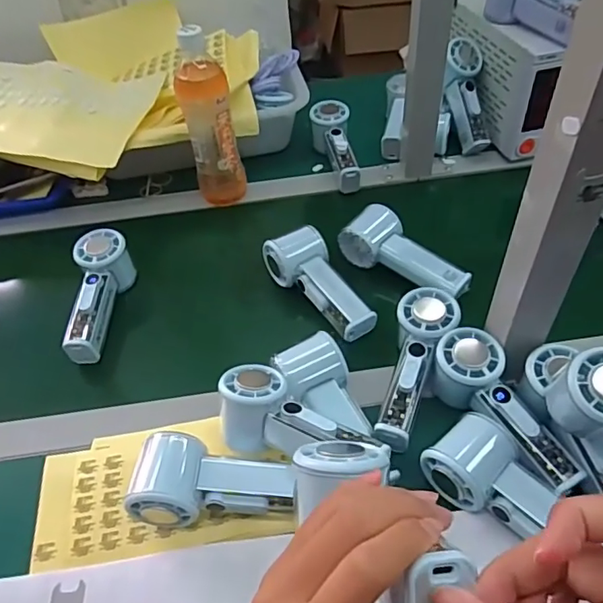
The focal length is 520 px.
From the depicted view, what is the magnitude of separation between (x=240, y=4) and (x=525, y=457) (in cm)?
79.3

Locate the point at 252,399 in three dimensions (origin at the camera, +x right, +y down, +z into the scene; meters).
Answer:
(-0.041, 0.081, 0.431)

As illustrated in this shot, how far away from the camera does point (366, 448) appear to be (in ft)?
1.07

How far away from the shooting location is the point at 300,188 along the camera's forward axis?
73.9cm

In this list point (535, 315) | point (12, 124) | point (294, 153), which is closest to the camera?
point (535, 315)

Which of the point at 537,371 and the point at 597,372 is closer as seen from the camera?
the point at 597,372

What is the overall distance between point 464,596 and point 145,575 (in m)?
0.29

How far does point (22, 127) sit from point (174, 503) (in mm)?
546

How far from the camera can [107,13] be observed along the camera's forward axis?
0.82m

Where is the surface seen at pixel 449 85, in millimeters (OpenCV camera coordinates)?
(210, -306, 744)

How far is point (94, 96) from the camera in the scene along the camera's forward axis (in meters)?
0.75

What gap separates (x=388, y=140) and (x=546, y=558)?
0.66 m

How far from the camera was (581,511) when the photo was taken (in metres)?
0.19

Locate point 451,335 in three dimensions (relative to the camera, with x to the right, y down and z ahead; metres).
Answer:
(0.135, 0.030, 0.472)

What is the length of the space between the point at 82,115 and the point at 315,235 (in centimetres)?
36.1

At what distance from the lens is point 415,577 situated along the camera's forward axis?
7.83 inches

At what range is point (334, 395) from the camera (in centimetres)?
47.0

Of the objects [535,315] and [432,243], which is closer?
[535,315]

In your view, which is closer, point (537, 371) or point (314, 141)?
point (537, 371)

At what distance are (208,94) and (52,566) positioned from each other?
19.57 inches

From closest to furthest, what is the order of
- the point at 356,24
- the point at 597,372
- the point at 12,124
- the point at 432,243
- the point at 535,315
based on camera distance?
the point at 597,372 → the point at 535,315 → the point at 12,124 → the point at 432,243 → the point at 356,24

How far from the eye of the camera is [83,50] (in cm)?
82.3

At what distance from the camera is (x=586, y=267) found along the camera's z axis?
790 mm
